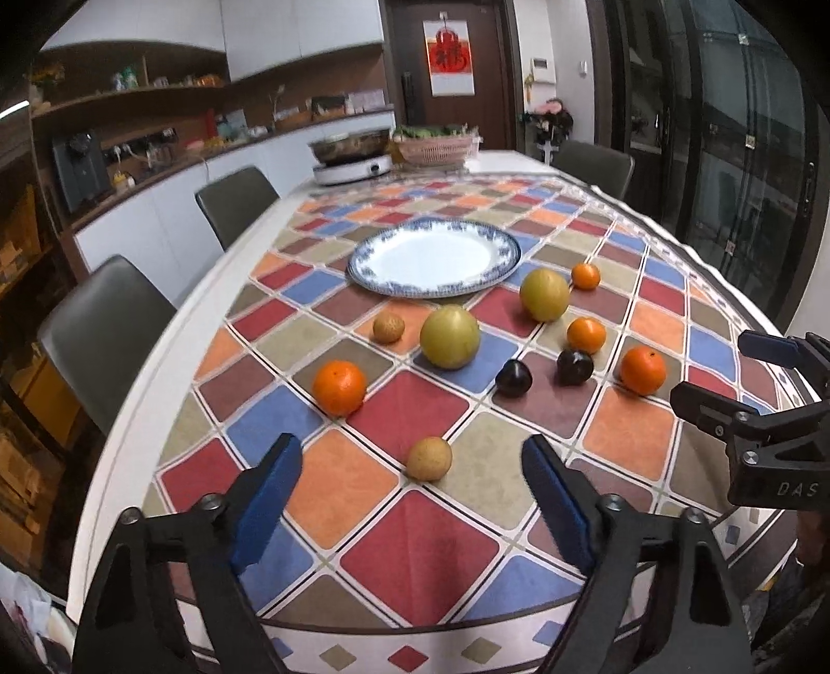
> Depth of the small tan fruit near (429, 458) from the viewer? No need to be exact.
That's 18cm.
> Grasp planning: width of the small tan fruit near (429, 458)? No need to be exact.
Around 3cm, I'd say.
